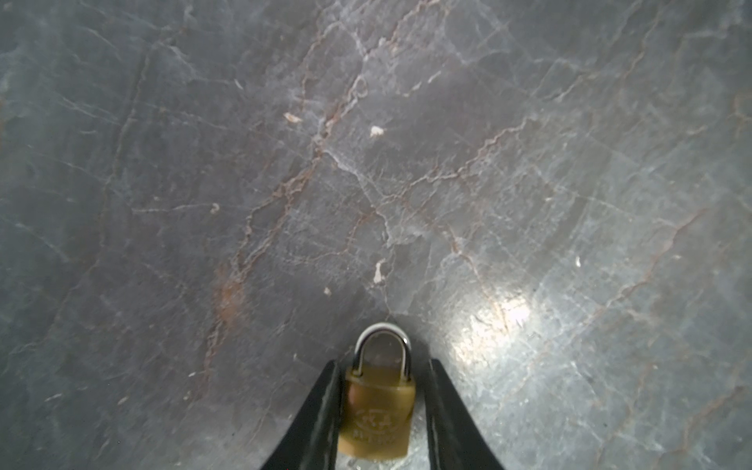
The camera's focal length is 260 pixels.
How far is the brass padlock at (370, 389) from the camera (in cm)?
8.9
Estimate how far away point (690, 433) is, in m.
0.099
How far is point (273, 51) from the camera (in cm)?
9.1
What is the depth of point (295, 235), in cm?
9.5
